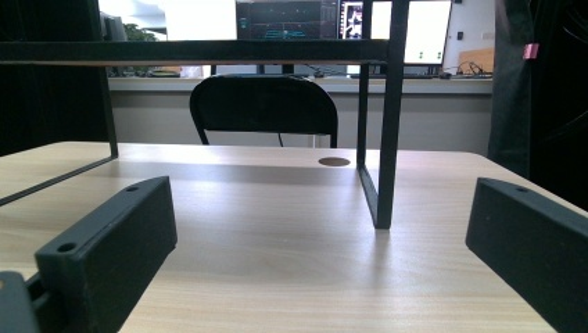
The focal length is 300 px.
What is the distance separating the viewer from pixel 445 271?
23.0 cm

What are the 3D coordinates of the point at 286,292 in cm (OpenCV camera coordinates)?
(-0.4, 8.6, 20.6)

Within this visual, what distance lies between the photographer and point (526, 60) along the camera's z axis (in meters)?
1.104

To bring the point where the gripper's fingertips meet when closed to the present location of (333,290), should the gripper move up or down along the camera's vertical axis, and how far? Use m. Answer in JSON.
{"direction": "down", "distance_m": 0.080}

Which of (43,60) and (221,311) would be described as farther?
(43,60)

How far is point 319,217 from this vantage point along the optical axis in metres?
0.316

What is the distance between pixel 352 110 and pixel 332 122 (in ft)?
2.123

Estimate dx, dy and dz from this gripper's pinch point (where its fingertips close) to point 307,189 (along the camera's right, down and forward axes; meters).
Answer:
(0.010, 0.024, 0.284)

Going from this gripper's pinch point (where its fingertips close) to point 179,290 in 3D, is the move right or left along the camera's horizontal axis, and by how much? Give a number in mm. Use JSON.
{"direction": "left", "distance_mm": 87}

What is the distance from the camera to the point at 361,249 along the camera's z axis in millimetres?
259

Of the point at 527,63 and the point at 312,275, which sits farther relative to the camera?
the point at 527,63

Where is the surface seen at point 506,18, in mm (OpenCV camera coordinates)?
(814, -562, 1140)

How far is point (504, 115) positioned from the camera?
45.70 inches

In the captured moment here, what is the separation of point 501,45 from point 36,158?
4.962 feet

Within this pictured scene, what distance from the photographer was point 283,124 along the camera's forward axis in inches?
33.57

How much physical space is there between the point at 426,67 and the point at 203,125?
1.422 metres

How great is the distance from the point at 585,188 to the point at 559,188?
0.073 meters

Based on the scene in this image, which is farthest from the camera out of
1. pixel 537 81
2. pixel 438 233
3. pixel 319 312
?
pixel 537 81

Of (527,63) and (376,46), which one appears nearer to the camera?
(376,46)

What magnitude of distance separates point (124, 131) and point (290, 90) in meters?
1.272

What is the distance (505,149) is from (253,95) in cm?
100.8

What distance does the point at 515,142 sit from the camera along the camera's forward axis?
3.740ft

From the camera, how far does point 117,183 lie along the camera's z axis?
1.364 feet

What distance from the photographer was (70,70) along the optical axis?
1.328 meters

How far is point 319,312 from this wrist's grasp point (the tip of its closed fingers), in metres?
0.114

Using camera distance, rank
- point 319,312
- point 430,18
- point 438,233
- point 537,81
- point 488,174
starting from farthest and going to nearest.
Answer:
point 430,18, point 537,81, point 488,174, point 438,233, point 319,312

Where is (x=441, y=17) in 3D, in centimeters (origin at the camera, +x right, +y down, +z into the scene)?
(80.6, -80.7, 162.4)
